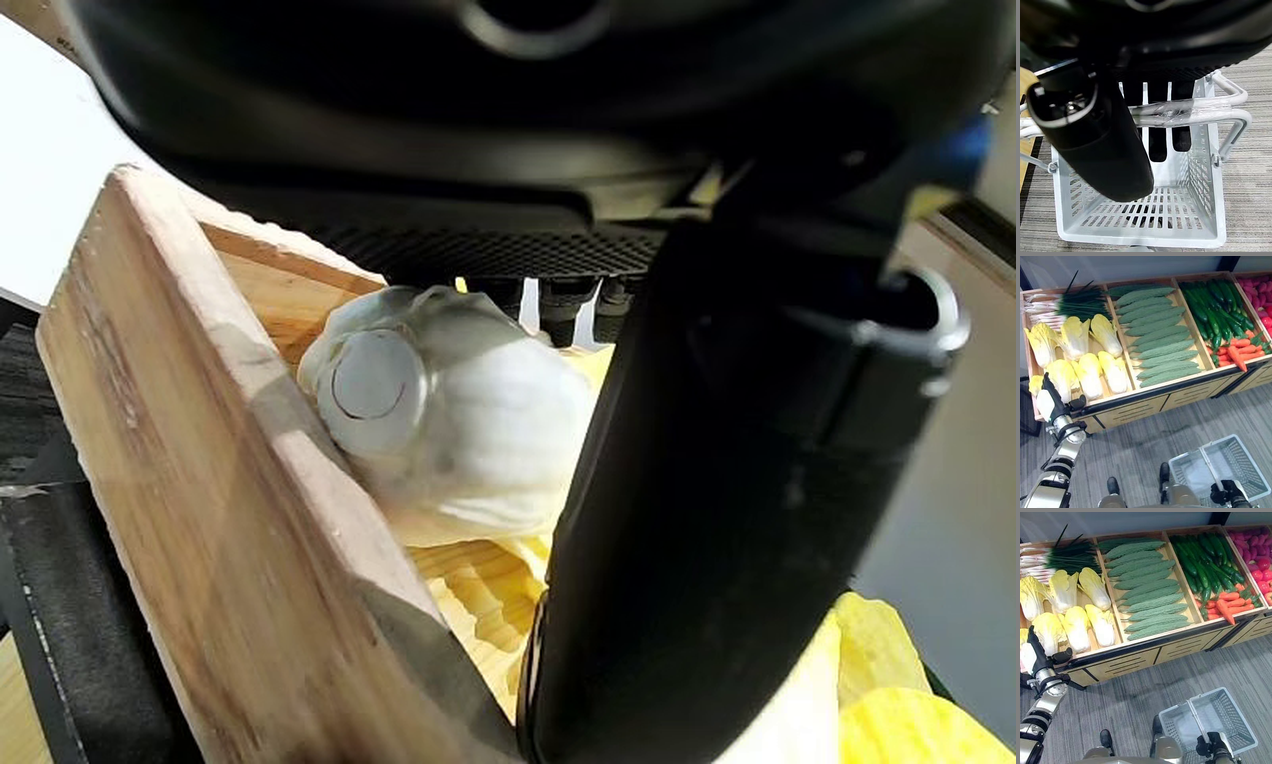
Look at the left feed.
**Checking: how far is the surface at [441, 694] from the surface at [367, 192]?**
~0.076 m

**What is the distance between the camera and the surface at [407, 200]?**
~0.056 m

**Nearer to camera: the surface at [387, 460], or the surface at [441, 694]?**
the surface at [441, 694]

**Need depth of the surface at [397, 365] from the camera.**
~0.100 m

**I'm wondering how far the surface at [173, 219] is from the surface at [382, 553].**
~0.115 m

